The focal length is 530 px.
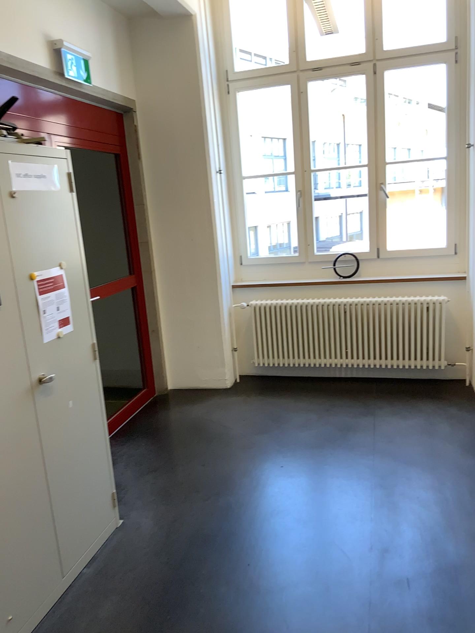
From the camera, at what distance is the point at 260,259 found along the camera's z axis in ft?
16.2

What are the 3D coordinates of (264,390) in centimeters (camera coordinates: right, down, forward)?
(24, 70, 452)

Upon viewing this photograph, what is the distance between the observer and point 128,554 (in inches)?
98.5

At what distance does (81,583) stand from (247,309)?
2820mm

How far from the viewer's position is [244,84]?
14.9ft

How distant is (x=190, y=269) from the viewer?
4.49 meters

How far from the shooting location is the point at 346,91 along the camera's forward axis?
14.6 ft

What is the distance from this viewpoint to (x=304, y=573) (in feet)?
7.48

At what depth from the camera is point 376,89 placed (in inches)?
169

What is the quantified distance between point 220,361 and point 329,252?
1.40m

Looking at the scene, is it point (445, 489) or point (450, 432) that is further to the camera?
point (450, 432)

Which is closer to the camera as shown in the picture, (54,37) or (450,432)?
(54,37)

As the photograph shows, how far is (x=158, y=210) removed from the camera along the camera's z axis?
4.47m

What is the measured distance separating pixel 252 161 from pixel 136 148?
42.0 inches

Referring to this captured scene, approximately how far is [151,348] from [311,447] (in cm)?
182

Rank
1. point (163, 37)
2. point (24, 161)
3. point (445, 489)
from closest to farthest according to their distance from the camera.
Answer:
point (24, 161)
point (445, 489)
point (163, 37)

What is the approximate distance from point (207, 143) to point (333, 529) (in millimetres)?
3032

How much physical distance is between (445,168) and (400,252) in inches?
30.4

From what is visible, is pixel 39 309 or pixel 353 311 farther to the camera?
pixel 353 311

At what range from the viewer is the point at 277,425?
3.80 meters

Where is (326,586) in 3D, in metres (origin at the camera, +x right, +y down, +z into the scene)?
(0.38, 1.16, 2.20)

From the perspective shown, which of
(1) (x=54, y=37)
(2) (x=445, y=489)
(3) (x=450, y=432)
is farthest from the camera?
(3) (x=450, y=432)

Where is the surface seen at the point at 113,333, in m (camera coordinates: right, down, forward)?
(-1.09, 0.22, 4.67)
